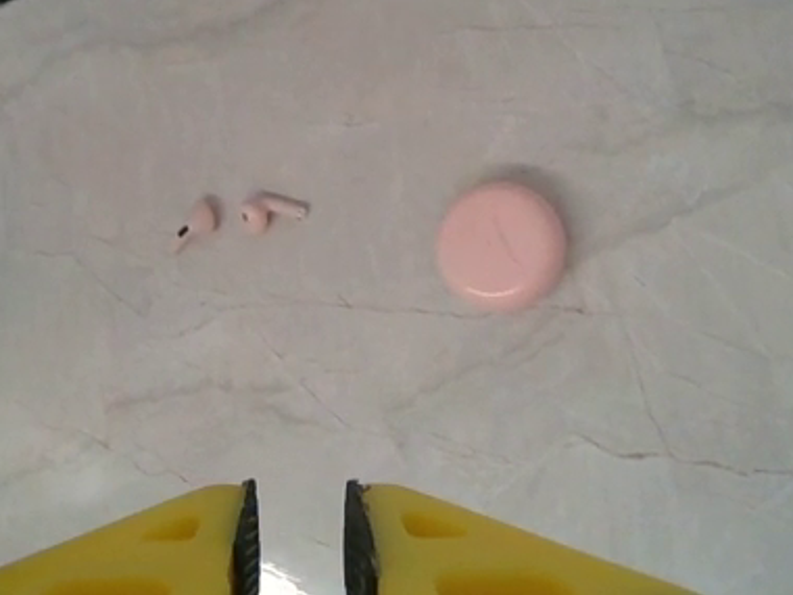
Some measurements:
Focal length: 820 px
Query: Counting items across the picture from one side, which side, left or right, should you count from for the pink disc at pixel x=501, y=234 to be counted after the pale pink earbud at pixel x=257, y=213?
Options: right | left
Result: left
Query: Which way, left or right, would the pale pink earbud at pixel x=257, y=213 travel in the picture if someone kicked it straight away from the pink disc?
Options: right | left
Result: left
